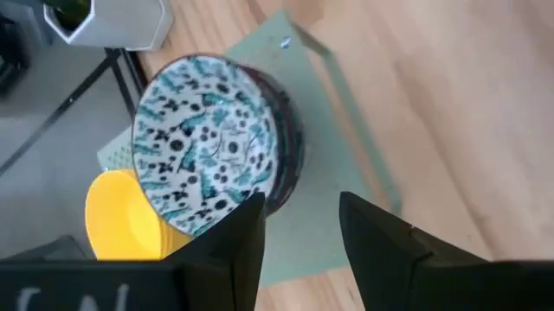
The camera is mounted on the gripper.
Q: How deep is the patterned bowls at (209, 142) relative to the fingertips, in the gripper's pointing direction?
(A) 55 centimeters
(B) 116 centimeters
(C) 12 centimeters
(D) 26 centimeters
A: (C)
Q: Compared with the jaws, is the patterned bowls at (209, 142) on the left or the right?
(A) right
(B) left
A: (B)
